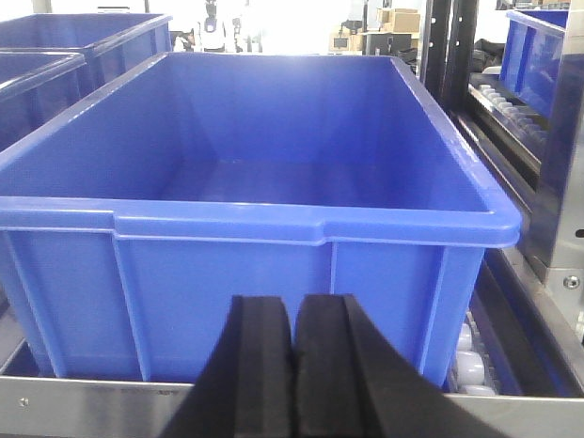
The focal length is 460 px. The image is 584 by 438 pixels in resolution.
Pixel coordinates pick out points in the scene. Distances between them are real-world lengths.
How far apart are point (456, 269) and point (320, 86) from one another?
0.454 metres

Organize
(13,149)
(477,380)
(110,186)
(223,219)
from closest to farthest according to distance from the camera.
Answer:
1. (223,219)
2. (13,149)
3. (477,380)
4. (110,186)

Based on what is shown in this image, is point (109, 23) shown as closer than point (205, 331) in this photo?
No

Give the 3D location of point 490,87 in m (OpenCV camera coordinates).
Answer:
(0.472, -0.313, 1.105)

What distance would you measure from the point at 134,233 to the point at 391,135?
1.353ft

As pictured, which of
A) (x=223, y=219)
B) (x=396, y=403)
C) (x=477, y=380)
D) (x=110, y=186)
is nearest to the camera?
(x=396, y=403)

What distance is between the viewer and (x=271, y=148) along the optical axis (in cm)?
73.4

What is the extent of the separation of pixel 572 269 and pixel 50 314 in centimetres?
44.9

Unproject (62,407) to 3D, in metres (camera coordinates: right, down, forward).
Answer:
(-0.171, 0.141, 0.357)

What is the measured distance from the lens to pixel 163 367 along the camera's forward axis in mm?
357

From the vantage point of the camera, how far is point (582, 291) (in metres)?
0.454

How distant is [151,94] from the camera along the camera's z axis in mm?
606

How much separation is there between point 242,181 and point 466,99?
1.941ft

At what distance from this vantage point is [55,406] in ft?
1.174

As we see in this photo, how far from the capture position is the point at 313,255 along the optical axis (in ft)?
0.978

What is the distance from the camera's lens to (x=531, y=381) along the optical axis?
416mm

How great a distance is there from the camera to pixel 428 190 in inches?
16.55

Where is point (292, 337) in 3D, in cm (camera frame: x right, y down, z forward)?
(0.0, 2.4, 9.7)

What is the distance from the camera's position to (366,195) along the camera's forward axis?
25.29 inches

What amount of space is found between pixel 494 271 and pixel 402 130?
0.186 m

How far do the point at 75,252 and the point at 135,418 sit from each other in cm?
14.1

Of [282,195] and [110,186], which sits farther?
[282,195]

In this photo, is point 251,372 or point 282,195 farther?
point 282,195
